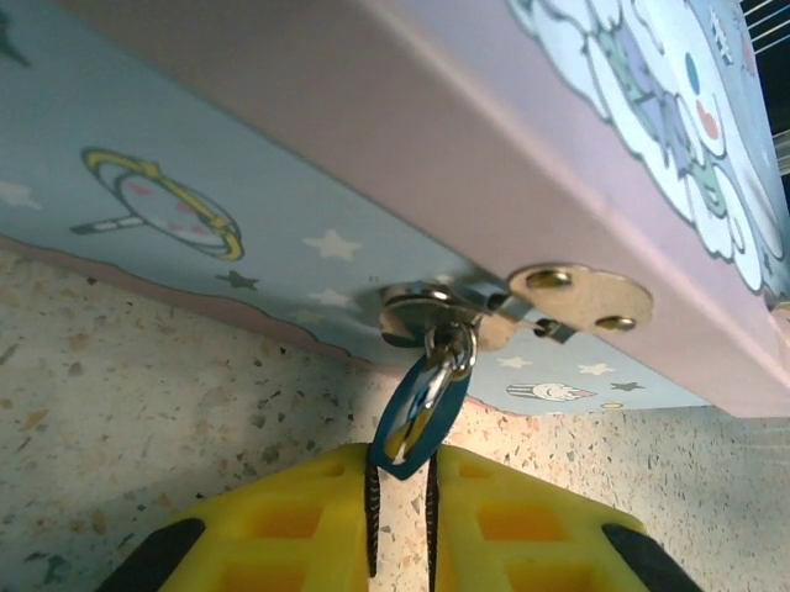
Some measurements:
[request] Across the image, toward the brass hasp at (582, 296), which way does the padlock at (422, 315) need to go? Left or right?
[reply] right
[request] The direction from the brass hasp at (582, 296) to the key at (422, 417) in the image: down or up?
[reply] down
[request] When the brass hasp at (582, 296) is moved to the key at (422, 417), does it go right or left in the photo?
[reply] left
